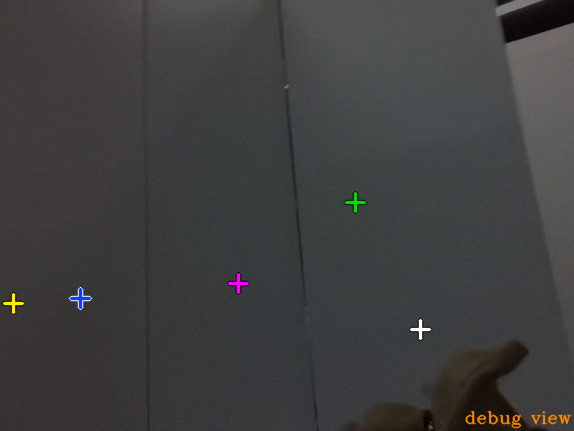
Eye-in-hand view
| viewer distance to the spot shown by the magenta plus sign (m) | 0.829 |
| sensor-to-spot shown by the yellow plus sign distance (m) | 0.481 |
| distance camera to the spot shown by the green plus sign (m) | 1.017 |
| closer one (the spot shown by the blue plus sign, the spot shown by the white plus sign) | spot shown by the blue plus sign |
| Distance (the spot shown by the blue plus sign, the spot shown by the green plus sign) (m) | 0.588 |
